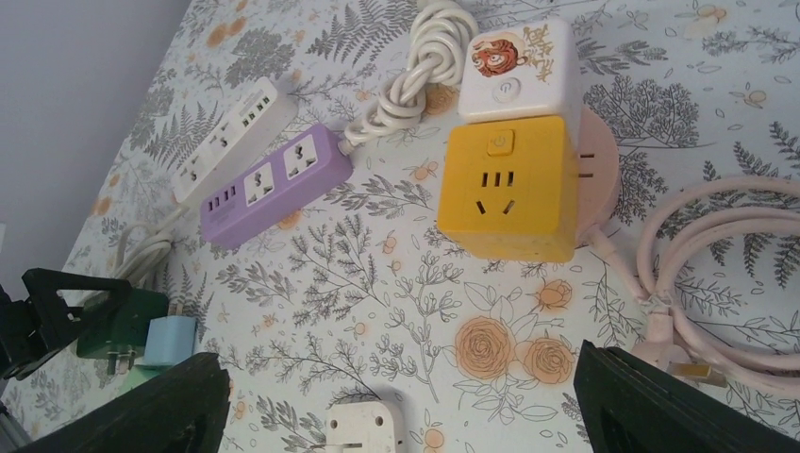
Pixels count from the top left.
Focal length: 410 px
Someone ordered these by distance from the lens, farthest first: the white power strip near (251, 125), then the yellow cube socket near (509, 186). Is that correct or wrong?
correct

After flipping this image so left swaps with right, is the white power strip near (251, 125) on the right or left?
right

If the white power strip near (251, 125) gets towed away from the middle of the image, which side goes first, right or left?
left

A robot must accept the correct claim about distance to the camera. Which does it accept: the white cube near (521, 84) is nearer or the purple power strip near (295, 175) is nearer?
the white cube is nearer

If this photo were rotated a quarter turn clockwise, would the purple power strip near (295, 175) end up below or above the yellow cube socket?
above

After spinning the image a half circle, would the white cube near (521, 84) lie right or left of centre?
left

